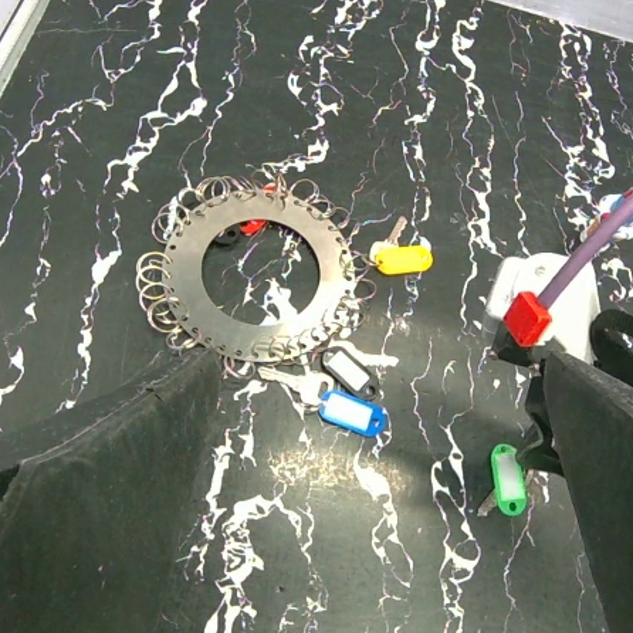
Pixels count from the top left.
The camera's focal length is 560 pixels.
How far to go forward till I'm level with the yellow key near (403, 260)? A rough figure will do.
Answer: Roughly 22 cm.
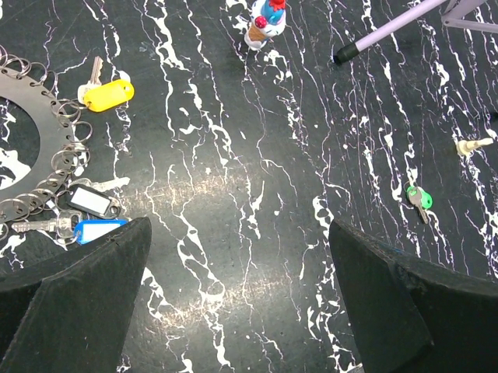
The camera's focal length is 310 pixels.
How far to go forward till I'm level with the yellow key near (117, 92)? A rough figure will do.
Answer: Roughly 18 cm.
